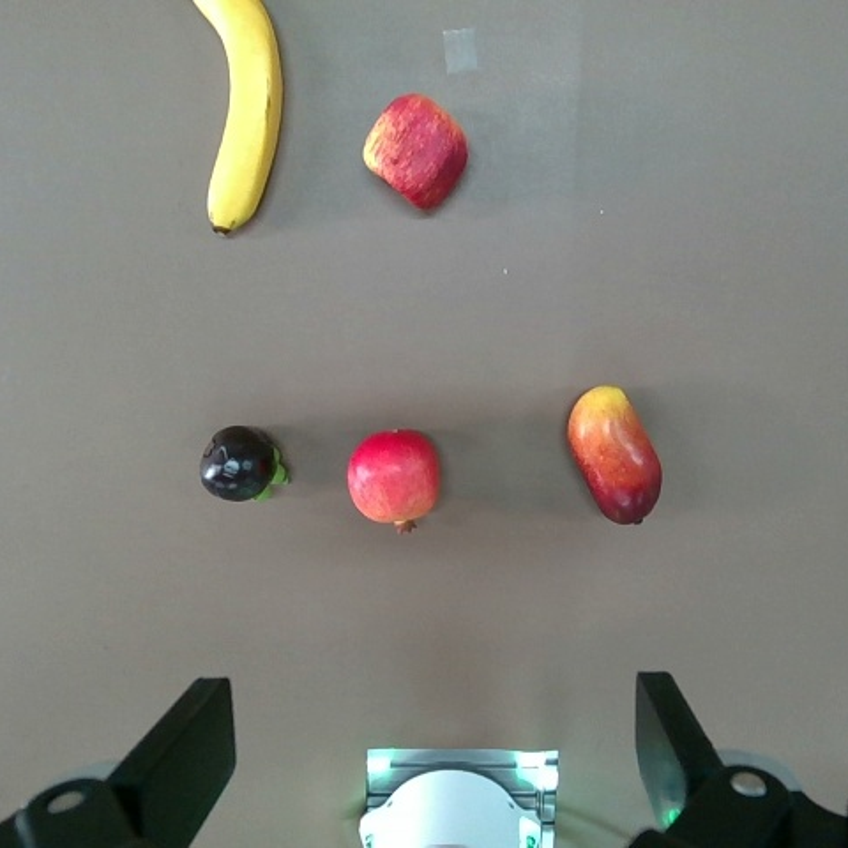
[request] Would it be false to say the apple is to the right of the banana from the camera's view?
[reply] No.
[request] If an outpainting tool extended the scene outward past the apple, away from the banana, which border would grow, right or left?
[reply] Right.
